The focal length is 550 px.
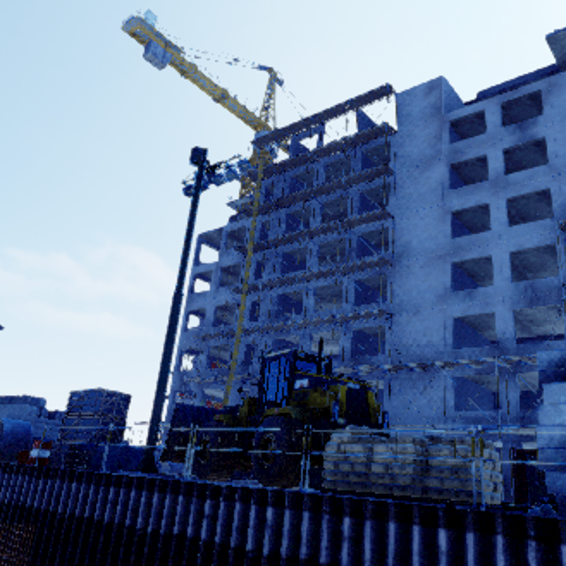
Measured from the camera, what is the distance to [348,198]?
48330 millimetres

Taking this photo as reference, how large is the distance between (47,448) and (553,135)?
3502 centimetres

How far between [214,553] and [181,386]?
4072 centimetres

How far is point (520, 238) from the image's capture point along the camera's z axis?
1400 inches

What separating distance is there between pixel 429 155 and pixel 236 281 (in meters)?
25.6

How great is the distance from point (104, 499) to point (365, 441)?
824 centimetres

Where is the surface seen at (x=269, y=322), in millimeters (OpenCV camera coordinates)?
(-1139, 3354, 47873)

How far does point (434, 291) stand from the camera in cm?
3839

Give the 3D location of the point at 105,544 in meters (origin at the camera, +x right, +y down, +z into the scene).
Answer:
(-4.84, 7.14, 15.48)

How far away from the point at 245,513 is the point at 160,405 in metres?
5.47

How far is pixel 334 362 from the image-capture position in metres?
42.0

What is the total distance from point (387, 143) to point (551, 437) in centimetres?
3934

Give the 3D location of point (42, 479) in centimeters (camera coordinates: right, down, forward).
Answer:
(-788, 640, 1849)

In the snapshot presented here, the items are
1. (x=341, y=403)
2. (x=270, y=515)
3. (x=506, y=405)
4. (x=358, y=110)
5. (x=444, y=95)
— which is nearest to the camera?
(x=270, y=515)

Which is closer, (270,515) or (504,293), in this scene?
(270,515)

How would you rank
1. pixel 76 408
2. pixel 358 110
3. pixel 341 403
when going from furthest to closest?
pixel 358 110 → pixel 76 408 → pixel 341 403

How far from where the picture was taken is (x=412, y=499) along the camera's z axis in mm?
11275

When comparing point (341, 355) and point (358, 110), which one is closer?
point (341, 355)

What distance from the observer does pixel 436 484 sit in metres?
11.1

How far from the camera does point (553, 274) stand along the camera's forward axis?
39654 millimetres

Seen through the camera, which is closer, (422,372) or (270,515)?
(270,515)

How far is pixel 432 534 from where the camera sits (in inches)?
391

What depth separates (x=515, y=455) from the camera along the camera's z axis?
79.1ft
